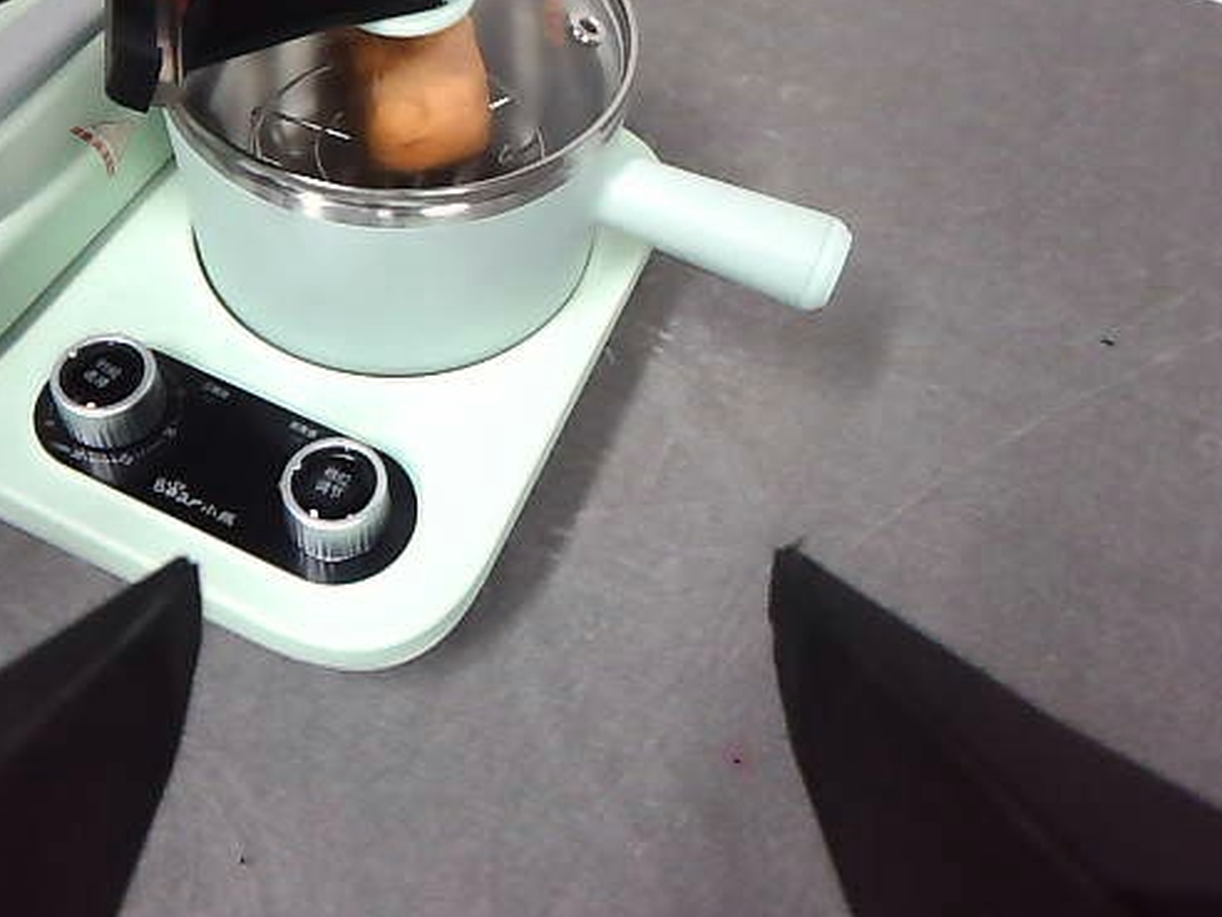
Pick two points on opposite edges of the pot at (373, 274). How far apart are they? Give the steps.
True size ≈ 14.4 cm
Edges: (319, 362), (635, 71)
Size in pixels = √((635 − 319)² + (362 − 71)²) = 430 px
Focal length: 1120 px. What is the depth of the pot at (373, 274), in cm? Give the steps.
Distance = focal length × true size / size in pixels = 1120 × 14.4 / 430 = 37.5 cm
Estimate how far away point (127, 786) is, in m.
0.102
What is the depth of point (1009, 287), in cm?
50.6
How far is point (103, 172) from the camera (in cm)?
40.6
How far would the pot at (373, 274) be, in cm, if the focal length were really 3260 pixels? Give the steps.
Distance = focal length × true size / size in pixels = 3260 × 14.4 / 430 = 109.2 cm
